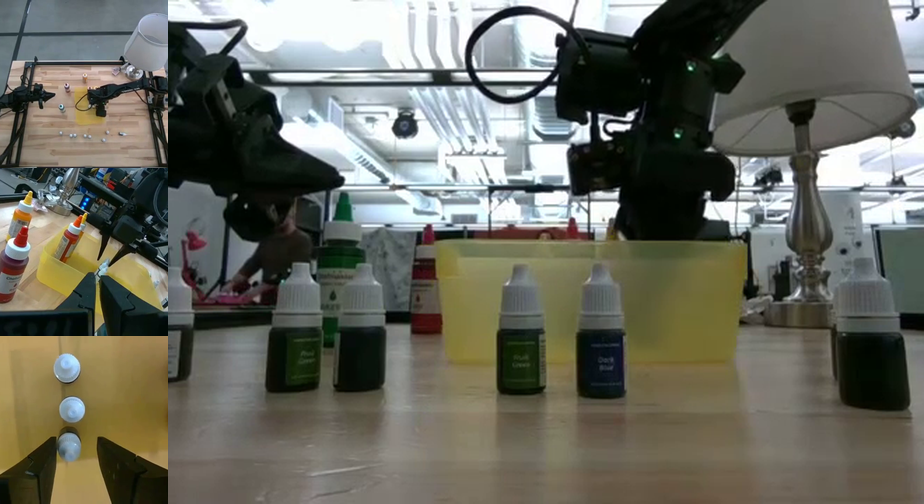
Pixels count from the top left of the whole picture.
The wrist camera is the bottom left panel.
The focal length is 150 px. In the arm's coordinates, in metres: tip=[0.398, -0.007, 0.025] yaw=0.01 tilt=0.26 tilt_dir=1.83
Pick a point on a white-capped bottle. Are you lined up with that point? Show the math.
White-capped bottle: pixel (68, 443)
Where the gripper would land: (79, 445)
Gap right in the image ≈ -0.008 m
Gap up in the image ≈ 0.003 m
Image right, in the arm's axes = (cos(yaw), sin(yaw)) = (cos(0.01), sin(0.01)) = (1.000, 0.010)
Image up, in the arm's axes = (-sin(yaw), cos(yaw)) = (-0.010, 1.000)
Move = gap right × image right + gap up × image up = -0.008 × (1.000, 0.010) + 0.003 × (-0.010, 1.000) = (-0.008, 0.003) m
New position = tip + move = (0.398, -0.007) + (-0.008, 0.003) = (0.390, -0.004) m
Distance to move = √((-0.008)² + 0.003²) = 0.009 m
Lined up (within 0.02 m)? 0.009 < 0.02, so yes
